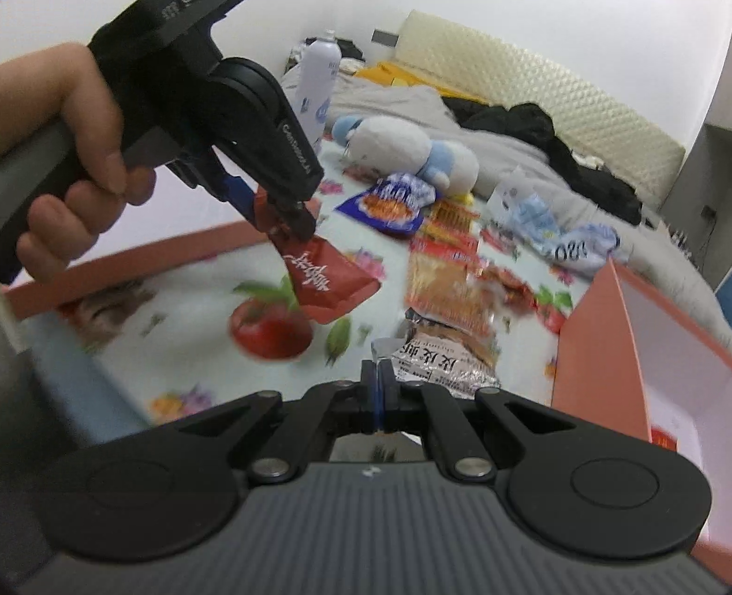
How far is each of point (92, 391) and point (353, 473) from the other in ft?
0.738

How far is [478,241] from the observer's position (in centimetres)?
50.7

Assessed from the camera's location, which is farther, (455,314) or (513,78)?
(513,78)

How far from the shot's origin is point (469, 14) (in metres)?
1.439

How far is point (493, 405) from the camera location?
0.081 meters

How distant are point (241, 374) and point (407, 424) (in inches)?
6.77

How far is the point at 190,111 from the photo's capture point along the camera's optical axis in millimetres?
137

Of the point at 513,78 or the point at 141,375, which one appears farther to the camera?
the point at 513,78

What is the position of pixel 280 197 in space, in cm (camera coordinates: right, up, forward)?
(-5.0, 5.9, 19.3)

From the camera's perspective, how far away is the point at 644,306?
33.4 cm

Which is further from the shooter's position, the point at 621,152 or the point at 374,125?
the point at 621,152

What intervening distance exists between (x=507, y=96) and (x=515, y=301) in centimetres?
169.7

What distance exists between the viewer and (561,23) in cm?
123.3

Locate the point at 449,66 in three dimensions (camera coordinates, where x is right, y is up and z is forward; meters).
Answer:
(0.469, 1.298, 1.599)

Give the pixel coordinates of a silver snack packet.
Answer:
(442, 365)

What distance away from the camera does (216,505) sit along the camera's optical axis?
4.5 centimetres

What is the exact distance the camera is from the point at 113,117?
0.102 meters

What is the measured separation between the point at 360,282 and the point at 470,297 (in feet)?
0.622
